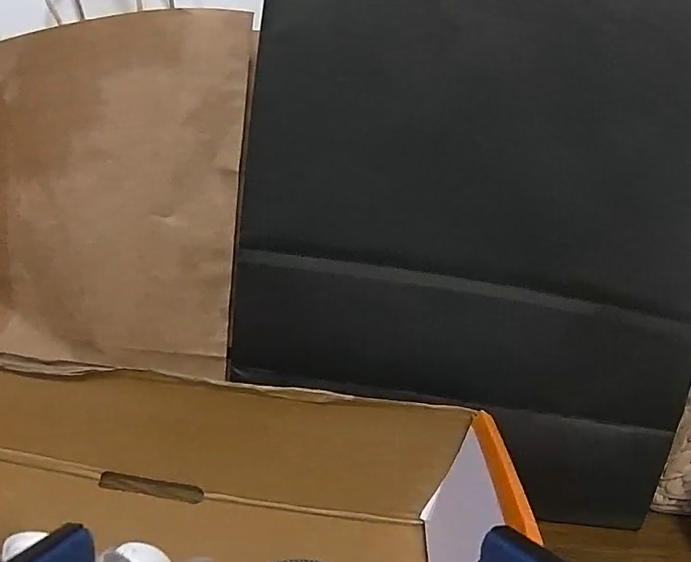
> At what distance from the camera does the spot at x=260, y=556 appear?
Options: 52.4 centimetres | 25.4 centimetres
25.4 centimetres
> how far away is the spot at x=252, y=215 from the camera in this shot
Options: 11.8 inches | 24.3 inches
11.8 inches
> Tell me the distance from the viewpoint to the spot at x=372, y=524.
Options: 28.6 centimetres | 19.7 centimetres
28.6 centimetres
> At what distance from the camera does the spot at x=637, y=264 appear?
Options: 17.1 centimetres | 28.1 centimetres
28.1 centimetres
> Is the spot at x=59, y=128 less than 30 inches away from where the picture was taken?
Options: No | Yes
Yes
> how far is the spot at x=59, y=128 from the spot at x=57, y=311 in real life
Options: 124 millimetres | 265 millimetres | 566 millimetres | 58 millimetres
124 millimetres
